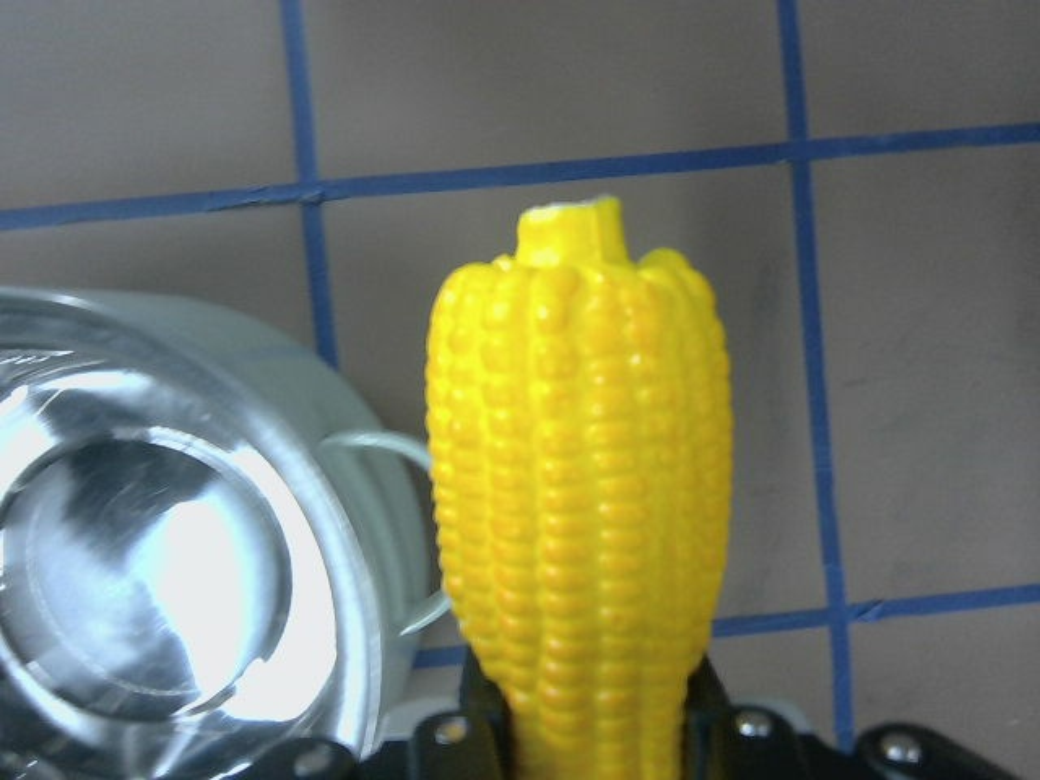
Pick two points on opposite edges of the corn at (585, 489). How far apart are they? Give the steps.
True size ≈ 4.8 cm
Endpoints: (433, 489), (732, 489)
Size in pixels = 732 - 433 = 299 px
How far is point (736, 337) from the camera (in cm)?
38.3
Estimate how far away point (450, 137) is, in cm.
37.5
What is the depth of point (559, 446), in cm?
10.7
